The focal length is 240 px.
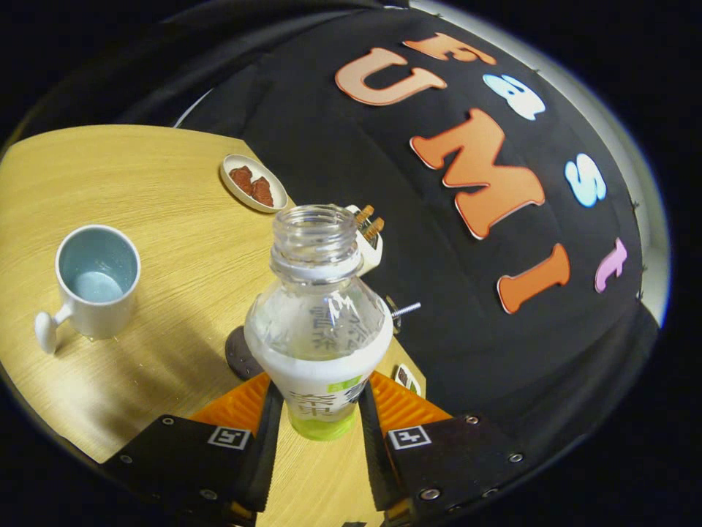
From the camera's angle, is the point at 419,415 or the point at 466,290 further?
the point at 466,290

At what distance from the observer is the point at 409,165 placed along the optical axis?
580 millimetres

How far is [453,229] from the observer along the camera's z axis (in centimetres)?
60.5

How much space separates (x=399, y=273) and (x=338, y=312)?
0.618m

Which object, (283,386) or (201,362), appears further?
(201,362)

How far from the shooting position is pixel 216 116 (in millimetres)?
660

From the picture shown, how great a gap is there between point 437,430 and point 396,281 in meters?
0.634

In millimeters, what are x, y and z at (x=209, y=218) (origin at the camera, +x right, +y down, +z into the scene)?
(-242, -93, 357)

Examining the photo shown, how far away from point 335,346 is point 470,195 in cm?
63.6

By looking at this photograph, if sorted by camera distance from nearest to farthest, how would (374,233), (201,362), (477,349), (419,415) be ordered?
(419,415) → (201,362) → (374,233) → (477,349)

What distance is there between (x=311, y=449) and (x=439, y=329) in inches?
22.90

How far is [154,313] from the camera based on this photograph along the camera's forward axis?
195 millimetres

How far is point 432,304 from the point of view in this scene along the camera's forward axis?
68.6 cm

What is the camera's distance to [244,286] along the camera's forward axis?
34.3cm

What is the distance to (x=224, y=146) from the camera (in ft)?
1.772

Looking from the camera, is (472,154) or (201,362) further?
(472,154)

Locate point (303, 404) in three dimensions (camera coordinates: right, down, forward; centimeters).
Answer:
(-2.0, 7.6, 9.3)

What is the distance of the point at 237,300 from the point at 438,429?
1.051 ft

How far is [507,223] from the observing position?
1.845 ft

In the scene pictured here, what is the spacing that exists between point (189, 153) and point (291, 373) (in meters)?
0.551

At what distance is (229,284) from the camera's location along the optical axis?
0.318 metres

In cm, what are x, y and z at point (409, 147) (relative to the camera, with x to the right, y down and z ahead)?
(16.4, -35.6, 56.4)

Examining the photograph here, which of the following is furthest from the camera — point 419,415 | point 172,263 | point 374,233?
point 374,233
